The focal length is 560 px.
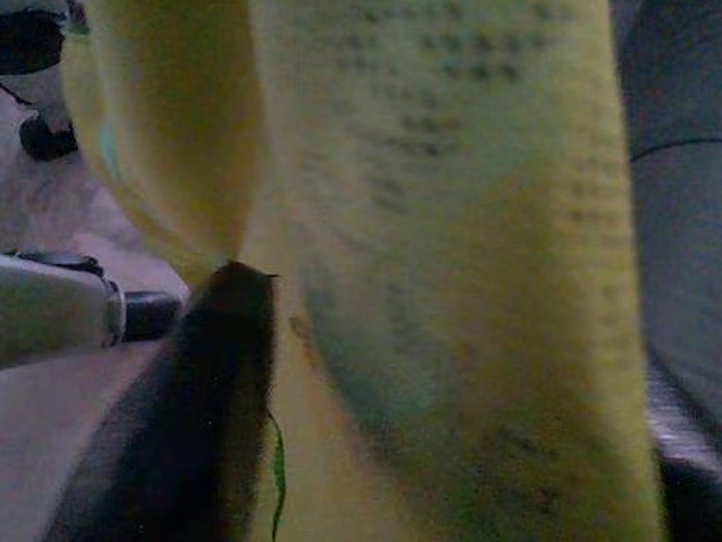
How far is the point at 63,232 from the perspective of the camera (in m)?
0.755

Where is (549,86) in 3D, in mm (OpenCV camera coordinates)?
(19, -19, 56)

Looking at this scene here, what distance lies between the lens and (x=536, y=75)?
0.056 m

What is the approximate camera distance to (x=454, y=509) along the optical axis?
0.064 metres

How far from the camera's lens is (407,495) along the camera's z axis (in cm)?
6.8

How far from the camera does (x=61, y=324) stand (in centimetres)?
40.8

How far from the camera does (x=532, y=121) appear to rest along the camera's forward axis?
0.057m

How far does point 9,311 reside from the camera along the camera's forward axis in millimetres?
345

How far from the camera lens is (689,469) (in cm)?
6.3

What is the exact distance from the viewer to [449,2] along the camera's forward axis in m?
0.057
